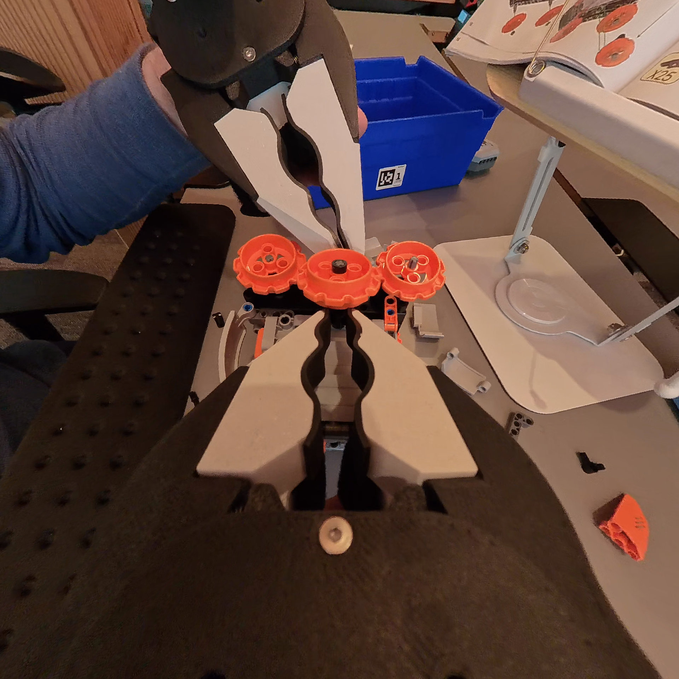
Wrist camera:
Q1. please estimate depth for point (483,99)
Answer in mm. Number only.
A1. 374

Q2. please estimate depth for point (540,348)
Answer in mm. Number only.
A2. 283

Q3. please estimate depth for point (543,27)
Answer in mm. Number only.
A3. 213

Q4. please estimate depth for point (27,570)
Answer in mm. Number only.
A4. 161

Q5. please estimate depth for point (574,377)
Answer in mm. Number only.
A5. 267

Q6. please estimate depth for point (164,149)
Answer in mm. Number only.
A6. 244

